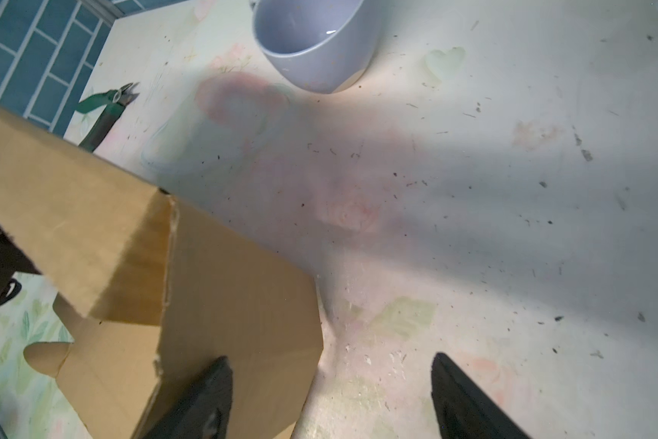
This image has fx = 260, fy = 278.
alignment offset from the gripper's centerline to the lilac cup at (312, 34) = left 1.7 centimeters, up 13.2 centimeters
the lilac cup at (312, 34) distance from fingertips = 31.2 centimeters
